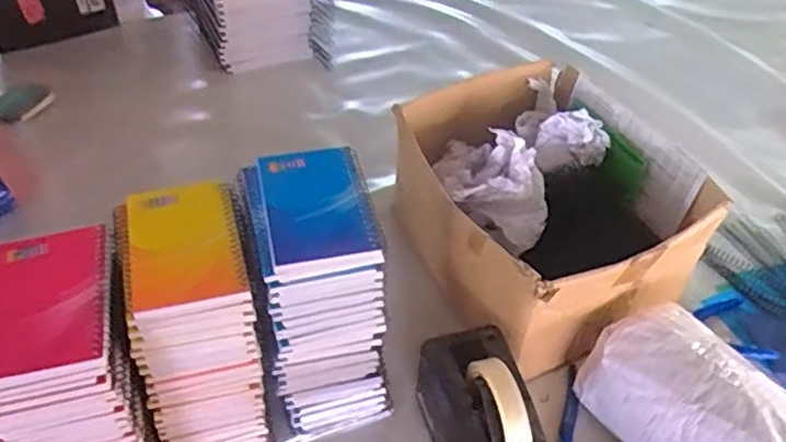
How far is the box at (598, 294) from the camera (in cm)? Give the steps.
Edge pixels: (441, 88), (652, 305)
True span: about 33.4 cm
Span in the image = sqrt((652 - 441)^2 + (305 - 88)^2) = 303 px
Focal length: about 670 px
Depth = focal length * true span / span in the image = 670 * 33.4 / 303 = 73.9 cm
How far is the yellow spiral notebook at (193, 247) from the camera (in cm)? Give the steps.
Edge pixels: (123, 258), (238, 237)
True span: about 9.2 cm
Span in the image = sqrt((238 - 123)^2 + (258 - 237)^2) = 117 px
Depth = focal length * true span / span in the image = 670 * 9.2 / 117 = 52.7 cm
